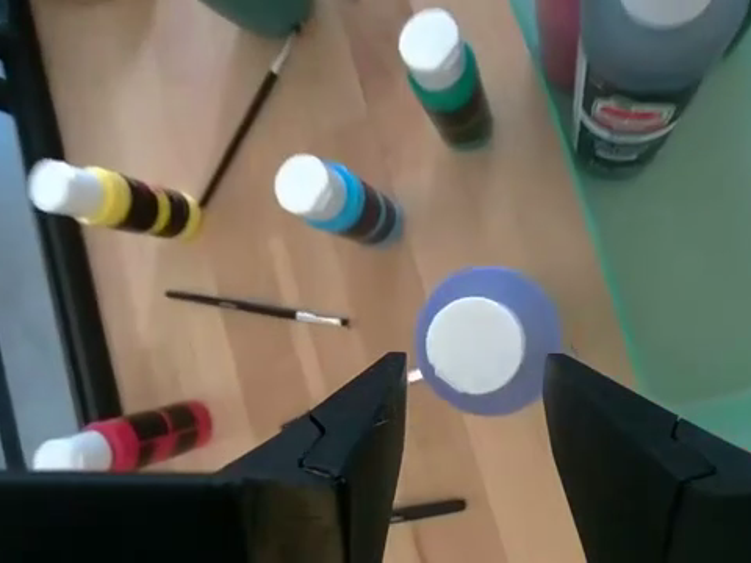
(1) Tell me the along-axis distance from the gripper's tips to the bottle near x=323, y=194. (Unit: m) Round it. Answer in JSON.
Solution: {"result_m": 0.13}
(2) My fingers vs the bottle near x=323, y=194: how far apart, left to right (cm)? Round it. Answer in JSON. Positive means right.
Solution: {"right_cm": -6}
